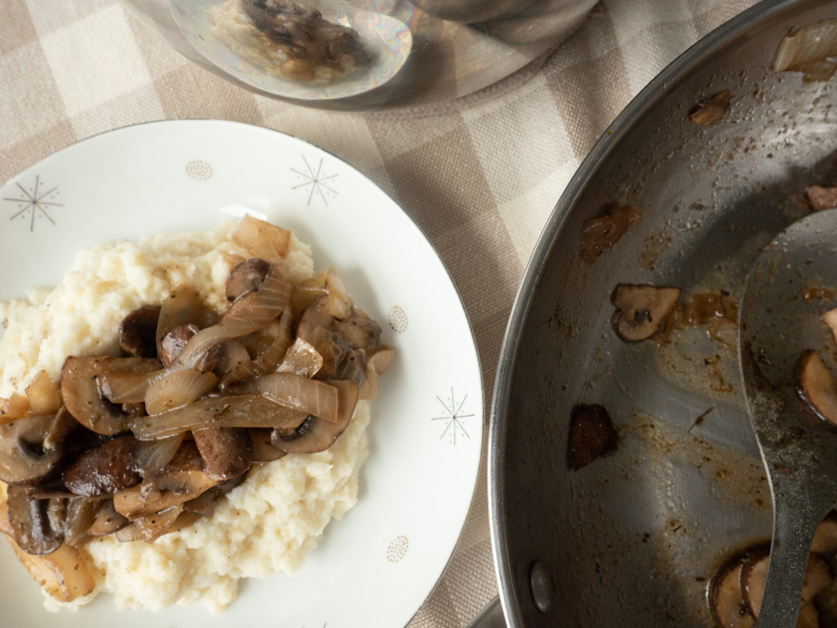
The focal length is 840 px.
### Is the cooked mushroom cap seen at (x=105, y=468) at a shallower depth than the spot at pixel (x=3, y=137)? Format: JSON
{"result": true}

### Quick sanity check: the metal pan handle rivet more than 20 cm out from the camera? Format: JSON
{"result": true}

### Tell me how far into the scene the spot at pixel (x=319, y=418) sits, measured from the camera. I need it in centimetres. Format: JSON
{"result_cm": 29.2}

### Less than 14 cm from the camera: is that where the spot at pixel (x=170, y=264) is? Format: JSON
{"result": false}

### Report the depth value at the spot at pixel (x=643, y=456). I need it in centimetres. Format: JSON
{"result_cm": 32.2}

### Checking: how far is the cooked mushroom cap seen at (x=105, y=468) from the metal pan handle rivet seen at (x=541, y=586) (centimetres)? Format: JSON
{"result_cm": 15.4}

